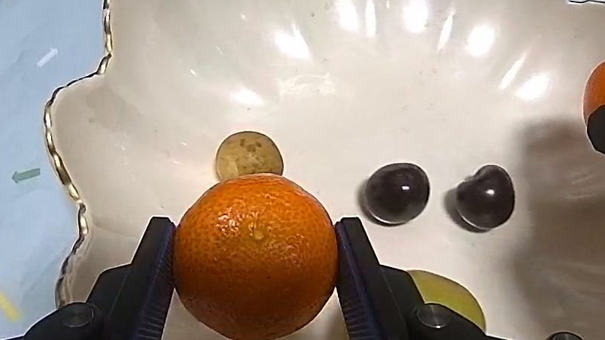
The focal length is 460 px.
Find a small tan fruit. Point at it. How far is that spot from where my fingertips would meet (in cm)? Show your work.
Where the fingertips would meet: pixel (253, 232), depth: about 13.1 cm
Small tan fruit: pixel (249, 155), depth: about 18.1 cm
Ahead = object depth - fingertip depth = 18.1 - 13.1 = 5.0 cm
Right of the fingertips: about -0.2 cm
Down from the fingertips: about -1.8 cm
Straight-line distance = sqrt(ahead^2 + right^2 + down^2) = sqrt(5.0^2 + (-0.2)^2 + (-1.8)^2) = 5.3 cm
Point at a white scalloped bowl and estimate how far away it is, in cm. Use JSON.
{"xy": [335, 22], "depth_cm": 23.7}
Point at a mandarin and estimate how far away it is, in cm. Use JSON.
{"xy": [256, 255], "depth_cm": 9.7}
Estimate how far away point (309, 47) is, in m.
0.232
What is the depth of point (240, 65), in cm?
21.5
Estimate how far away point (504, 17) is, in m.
0.232
